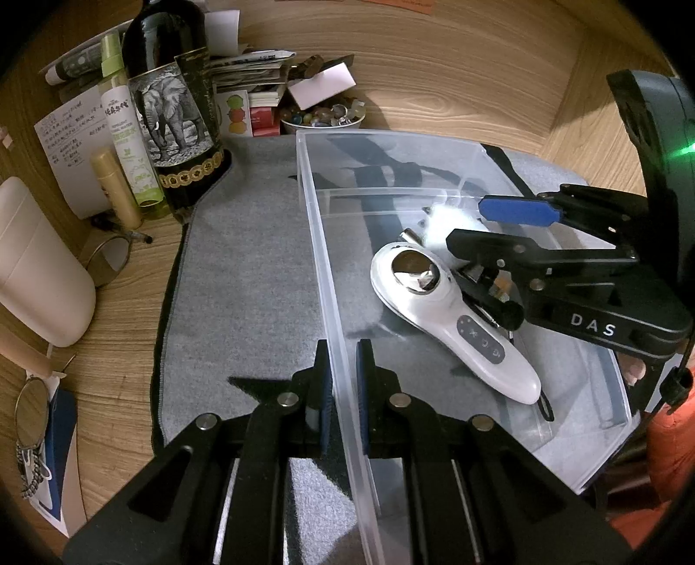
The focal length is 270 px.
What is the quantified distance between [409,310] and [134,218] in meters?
0.290

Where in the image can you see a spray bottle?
[126, 131]

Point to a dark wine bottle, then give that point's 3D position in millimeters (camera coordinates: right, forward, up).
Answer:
(174,117), at (-128, 139, 121)

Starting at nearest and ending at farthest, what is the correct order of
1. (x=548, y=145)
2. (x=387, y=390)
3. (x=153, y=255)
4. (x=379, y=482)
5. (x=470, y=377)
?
(x=387, y=390) → (x=379, y=482) → (x=470, y=377) → (x=153, y=255) → (x=548, y=145)

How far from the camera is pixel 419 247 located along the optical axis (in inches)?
6.71

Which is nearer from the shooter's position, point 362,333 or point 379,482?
point 379,482

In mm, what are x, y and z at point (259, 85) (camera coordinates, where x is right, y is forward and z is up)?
(-89, 206, 197)

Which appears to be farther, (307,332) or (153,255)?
(153,255)

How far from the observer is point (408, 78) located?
303 millimetres

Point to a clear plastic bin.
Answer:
(317, 244)

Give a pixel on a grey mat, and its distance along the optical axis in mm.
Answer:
(248,270), 194 mm

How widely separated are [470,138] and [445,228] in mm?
332

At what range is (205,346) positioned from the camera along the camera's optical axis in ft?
0.516

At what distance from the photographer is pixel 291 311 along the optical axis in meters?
0.178

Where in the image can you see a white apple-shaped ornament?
(435,226)

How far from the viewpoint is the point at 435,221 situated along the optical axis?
19.8 centimetres

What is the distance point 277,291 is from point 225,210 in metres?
0.098

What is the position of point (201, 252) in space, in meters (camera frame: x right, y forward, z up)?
(-0.120, 0.196, 0.023)

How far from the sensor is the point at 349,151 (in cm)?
19.0

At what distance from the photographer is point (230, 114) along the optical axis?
217 millimetres

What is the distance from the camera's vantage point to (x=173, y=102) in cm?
12.9

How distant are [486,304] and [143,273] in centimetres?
28.6
